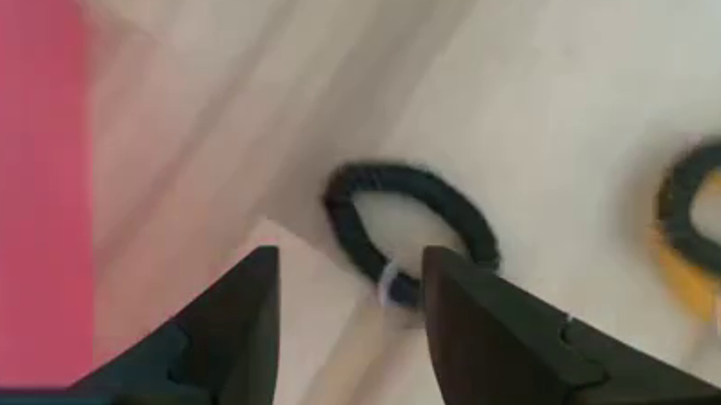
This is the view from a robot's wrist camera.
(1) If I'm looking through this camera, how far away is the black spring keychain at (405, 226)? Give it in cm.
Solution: 19.8 cm
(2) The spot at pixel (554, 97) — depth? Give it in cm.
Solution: 19.8 cm
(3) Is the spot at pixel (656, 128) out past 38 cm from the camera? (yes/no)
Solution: No
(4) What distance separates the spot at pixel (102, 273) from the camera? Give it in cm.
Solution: 19.4 cm
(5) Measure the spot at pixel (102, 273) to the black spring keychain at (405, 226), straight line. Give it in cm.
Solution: 10.4 cm
